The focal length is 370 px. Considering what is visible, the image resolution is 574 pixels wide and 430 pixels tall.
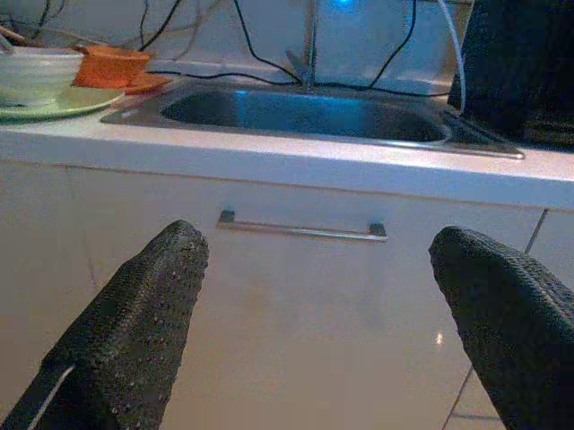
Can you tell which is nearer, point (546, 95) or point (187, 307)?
point (187, 307)

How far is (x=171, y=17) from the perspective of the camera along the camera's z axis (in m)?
0.776

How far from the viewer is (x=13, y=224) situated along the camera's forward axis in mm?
451

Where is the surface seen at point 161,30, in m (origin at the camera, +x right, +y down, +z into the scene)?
(-0.280, -0.410, 0.789)

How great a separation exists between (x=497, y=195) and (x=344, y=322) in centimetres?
24.8

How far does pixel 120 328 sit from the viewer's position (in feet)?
0.198

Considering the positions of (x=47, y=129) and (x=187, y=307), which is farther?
(x=47, y=129)

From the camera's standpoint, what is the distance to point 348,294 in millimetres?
471

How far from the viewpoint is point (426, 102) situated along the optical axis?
2.485 ft

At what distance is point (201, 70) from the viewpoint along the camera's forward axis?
2.725ft

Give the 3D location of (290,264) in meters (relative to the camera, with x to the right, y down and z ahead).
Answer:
(0.001, 0.061, 0.454)

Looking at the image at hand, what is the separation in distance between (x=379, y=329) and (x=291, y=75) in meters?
0.586

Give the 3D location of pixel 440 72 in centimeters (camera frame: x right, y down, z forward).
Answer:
(34.4, -32.7, 81.2)

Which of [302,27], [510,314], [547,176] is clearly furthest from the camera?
[302,27]

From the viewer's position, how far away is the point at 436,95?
82.6 centimetres

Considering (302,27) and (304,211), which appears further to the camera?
(302,27)

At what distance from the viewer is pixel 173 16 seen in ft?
2.544

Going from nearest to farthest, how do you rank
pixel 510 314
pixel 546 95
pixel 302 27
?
pixel 510 314
pixel 546 95
pixel 302 27

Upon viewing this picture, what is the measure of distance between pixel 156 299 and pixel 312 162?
1.071 feet

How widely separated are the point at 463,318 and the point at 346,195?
32.1 centimetres

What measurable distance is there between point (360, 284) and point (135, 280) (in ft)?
1.371

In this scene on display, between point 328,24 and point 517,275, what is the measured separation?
0.827 meters

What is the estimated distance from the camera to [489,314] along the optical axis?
7.5 centimetres
